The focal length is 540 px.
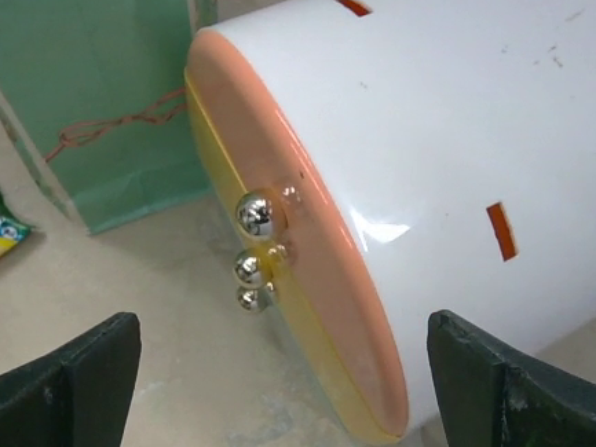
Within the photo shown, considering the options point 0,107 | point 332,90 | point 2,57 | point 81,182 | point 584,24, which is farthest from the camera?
point 81,182

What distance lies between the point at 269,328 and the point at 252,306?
0.063 meters

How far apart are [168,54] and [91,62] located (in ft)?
0.138

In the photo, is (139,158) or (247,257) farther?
(139,158)

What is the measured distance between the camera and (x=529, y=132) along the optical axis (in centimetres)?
21.3

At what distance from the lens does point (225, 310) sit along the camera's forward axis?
0.428 m

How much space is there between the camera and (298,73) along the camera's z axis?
21.2 centimetres

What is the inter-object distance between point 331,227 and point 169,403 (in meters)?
0.268

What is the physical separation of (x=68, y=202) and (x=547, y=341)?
32.6 cm

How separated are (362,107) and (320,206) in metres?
0.042

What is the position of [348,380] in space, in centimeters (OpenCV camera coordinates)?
(2.4, 7.4, 25.2)

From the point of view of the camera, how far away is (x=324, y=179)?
7.60 inches

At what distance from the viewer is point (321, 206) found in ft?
0.635

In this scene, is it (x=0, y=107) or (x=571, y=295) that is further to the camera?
(x=0, y=107)

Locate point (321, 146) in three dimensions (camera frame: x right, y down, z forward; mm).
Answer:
(8, -27, 197)

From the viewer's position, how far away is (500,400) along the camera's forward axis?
99mm

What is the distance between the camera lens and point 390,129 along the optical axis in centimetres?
20.4

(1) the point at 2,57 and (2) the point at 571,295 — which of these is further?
(1) the point at 2,57

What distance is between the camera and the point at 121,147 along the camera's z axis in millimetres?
357

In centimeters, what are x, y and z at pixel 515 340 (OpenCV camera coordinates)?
(9.2, 4.9, 22.6)

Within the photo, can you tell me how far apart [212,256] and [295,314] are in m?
0.166

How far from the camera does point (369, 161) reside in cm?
19.8

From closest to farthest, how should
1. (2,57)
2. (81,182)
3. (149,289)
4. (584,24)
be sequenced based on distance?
(584,24), (2,57), (81,182), (149,289)
